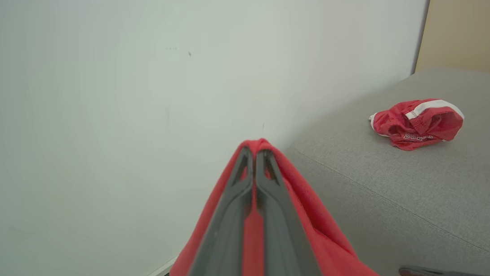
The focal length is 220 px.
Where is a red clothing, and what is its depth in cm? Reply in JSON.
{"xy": [422, 122], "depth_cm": 47.2}
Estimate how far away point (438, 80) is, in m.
0.902
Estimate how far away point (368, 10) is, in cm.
83.0
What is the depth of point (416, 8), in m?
1.073
